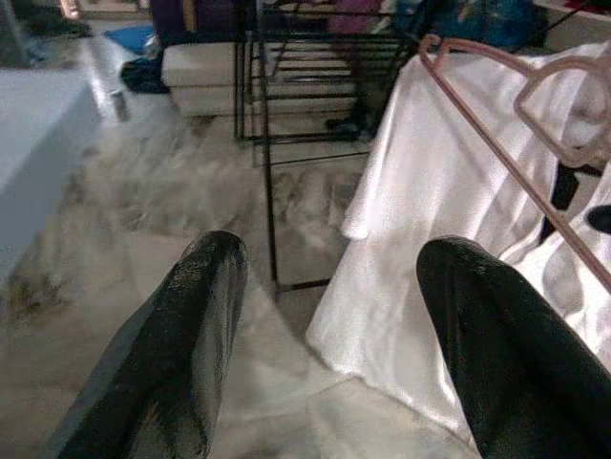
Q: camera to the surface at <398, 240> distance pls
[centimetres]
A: 64.0
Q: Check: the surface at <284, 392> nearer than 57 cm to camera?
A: Nope.
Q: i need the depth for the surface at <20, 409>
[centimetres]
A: 82.1
